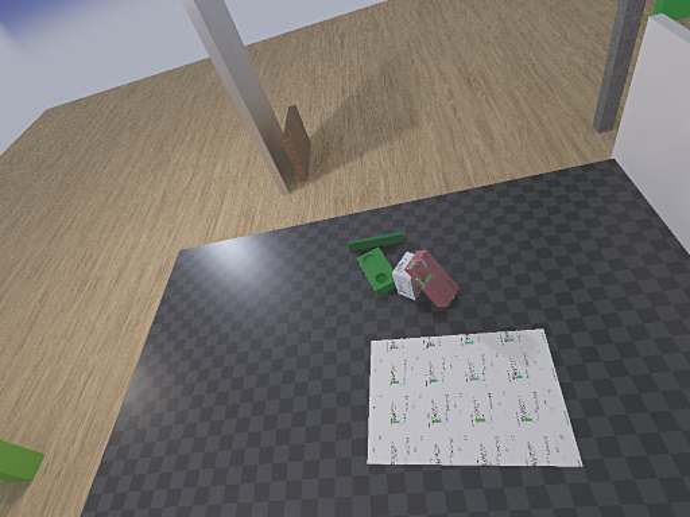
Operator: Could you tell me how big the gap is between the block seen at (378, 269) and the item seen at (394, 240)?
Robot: 2.2 cm
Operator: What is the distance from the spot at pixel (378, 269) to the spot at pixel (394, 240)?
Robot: 9.4 cm
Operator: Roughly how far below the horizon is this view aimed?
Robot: 46°
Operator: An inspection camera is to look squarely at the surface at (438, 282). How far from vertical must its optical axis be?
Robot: 56°
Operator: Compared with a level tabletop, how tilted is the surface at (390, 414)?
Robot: 0°
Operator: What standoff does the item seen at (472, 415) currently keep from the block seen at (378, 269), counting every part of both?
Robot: 10.0 cm
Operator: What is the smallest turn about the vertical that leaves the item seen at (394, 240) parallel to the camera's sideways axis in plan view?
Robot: 0°
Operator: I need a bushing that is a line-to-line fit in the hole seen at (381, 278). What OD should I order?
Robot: 2.7 cm
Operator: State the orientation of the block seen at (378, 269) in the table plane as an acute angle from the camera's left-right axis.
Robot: 69°
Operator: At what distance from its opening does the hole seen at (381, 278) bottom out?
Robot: 1.0 cm
